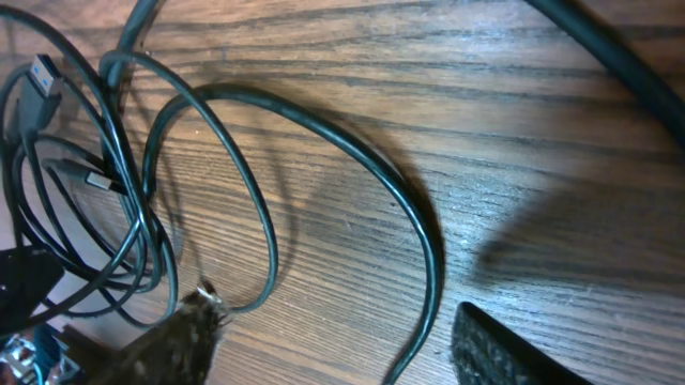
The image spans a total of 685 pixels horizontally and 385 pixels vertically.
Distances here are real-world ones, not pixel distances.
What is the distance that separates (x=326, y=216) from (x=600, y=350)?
0.284ft

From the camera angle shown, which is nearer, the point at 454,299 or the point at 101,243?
the point at 454,299

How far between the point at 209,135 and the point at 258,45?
0.145ft

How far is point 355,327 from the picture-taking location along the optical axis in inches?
5.68

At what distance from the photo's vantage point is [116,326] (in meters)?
0.353

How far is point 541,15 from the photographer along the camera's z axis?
0.064 meters

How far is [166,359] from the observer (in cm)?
6.6

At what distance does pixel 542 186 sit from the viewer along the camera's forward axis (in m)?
0.079

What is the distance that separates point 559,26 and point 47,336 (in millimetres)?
679

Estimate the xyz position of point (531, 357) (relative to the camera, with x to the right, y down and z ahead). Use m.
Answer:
(0.036, 0.031, 0.064)

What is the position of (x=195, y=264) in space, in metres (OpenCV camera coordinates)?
(-0.078, 0.040, 0.188)

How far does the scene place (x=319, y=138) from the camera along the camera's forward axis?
0.103 m

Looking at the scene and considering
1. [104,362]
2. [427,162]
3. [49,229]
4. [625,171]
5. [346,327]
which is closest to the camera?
[625,171]

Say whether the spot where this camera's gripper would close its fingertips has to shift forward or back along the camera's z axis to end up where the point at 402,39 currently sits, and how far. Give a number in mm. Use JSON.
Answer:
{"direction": "back", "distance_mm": 17}

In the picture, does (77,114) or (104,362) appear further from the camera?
(104,362)

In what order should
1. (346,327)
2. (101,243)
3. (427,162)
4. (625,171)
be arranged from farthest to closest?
1. (101,243)
2. (346,327)
3. (427,162)
4. (625,171)

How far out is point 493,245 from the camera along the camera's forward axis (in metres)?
0.093

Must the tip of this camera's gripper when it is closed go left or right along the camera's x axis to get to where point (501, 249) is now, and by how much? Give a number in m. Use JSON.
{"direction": "right", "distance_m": 0.044}

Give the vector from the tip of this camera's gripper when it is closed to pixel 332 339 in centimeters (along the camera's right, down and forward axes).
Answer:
(-0.3, 3.3, 6.4)

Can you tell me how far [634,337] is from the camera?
3.42 inches

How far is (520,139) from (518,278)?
41mm

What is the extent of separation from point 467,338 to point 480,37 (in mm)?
69

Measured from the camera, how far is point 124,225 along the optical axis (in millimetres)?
202

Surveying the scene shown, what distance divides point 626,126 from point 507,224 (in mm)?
33

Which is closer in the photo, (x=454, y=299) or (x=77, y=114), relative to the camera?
(x=454, y=299)

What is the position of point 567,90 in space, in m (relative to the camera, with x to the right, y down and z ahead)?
(0.045, -0.020, 0.068)

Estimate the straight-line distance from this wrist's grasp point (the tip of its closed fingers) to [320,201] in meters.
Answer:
0.039
